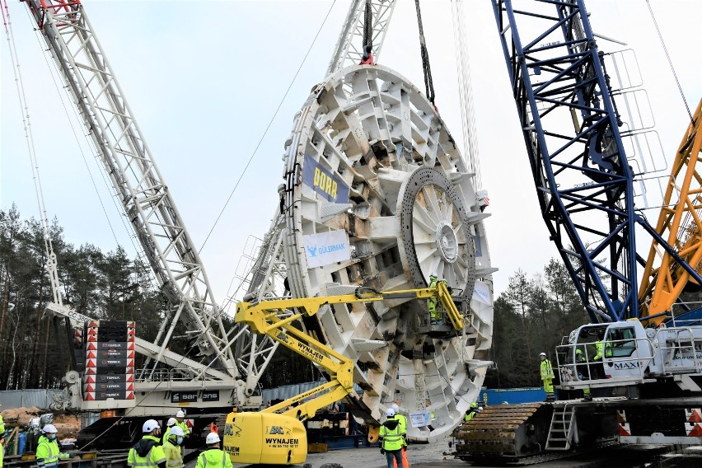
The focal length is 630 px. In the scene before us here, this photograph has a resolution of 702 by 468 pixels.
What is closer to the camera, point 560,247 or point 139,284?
point 560,247

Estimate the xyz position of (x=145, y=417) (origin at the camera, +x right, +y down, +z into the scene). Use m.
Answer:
(-5.95, 5.31, 18.16)

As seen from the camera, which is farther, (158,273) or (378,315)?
(158,273)

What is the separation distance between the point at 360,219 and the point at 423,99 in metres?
4.73

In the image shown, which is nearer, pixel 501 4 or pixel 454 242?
pixel 454 242

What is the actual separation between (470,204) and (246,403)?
984 cm

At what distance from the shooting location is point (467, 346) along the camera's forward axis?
57.4 ft

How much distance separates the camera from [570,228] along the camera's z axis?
19109mm

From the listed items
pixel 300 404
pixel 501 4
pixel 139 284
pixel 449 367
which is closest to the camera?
pixel 300 404

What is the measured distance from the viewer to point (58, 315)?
58.7ft

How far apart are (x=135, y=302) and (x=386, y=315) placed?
1445 inches

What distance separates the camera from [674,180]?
18719 millimetres

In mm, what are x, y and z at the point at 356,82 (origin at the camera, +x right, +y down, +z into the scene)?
(128, -3618, 15000)

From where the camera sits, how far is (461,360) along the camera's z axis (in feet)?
55.2

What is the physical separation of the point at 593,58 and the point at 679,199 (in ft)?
15.9

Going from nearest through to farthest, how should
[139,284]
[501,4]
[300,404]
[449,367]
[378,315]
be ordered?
[300,404] < [378,315] < [449,367] < [501,4] < [139,284]

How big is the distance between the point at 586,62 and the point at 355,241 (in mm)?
10151

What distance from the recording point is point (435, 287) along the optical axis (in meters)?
13.7

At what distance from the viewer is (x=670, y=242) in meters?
18.0

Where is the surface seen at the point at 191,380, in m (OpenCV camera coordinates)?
(-5.09, 4.67, 20.00)

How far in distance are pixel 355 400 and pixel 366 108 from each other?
6910mm

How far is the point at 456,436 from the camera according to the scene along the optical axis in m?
11.5

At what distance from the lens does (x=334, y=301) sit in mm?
12086
